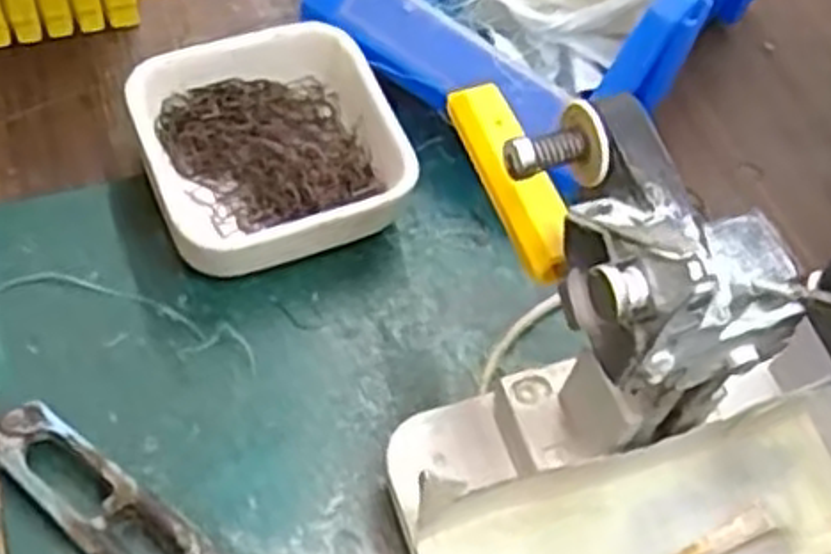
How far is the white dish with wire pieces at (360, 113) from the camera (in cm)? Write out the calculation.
Edge pixels: (149, 185), (394, 113)
True size ≈ 8.6 cm
Size in the image = sqrt((394 - 149)^2 + (185 - 113)^2) = 255 px
Focal length ≈ 1070 px
Depth = focal length * true size / size in the image = 1070 * 8.6 / 255 = 36.1 cm
